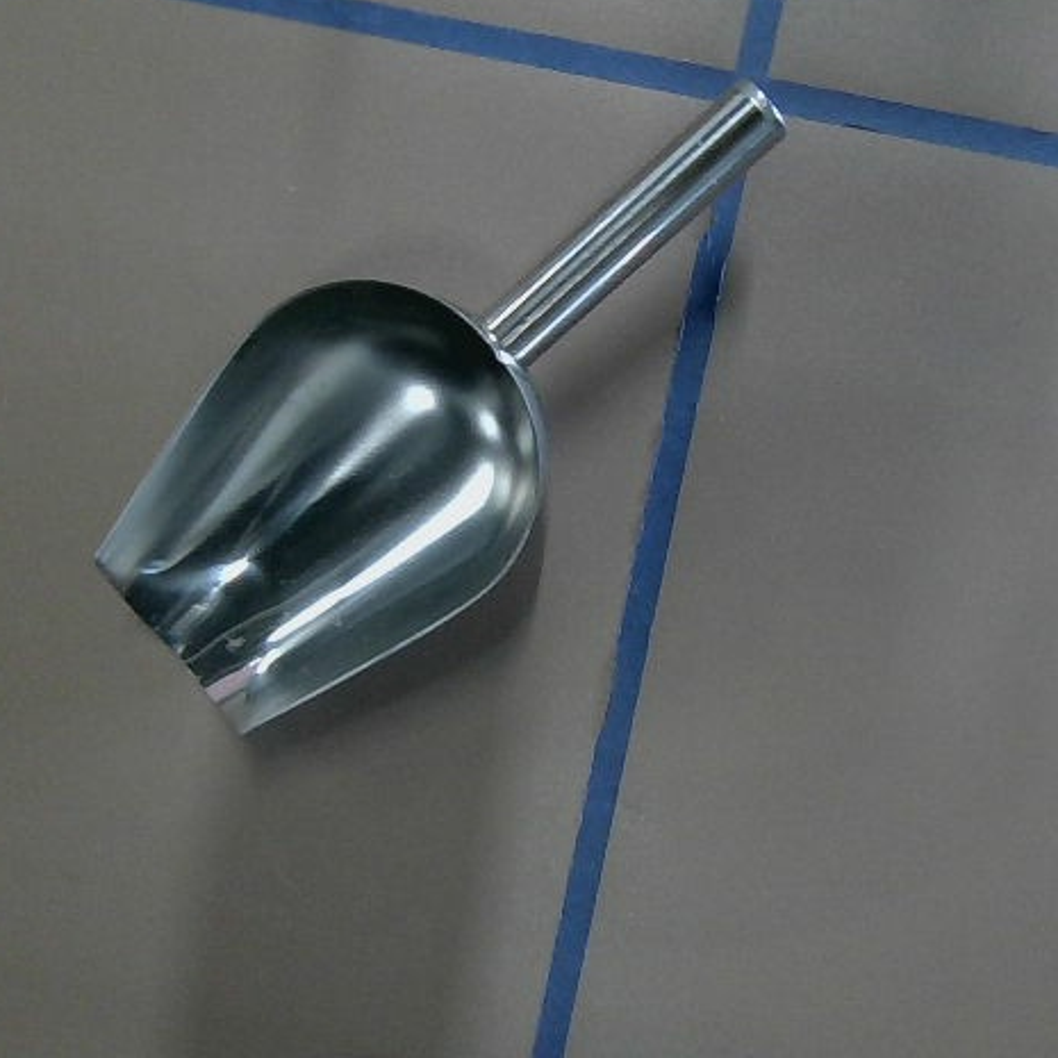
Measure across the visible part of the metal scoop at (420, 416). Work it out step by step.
Physical size ≈ 23.1 cm
Edges: (162, 638), (774, 112)
Apparent size = √((774 - 162)² + (638 - 112)²) = 807 px
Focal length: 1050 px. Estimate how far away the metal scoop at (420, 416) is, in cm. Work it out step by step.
Distance = focal length · physical size / apparent size = 1050 · 23.1 / 807 = 30.1 cm
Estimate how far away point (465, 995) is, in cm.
33.5
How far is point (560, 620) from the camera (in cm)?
33.1
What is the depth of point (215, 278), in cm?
33.0
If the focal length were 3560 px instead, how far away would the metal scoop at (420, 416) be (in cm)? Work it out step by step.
Distance = focal length · physical size / apparent size = 3560 · 23.1 / 807 = 101.9 cm
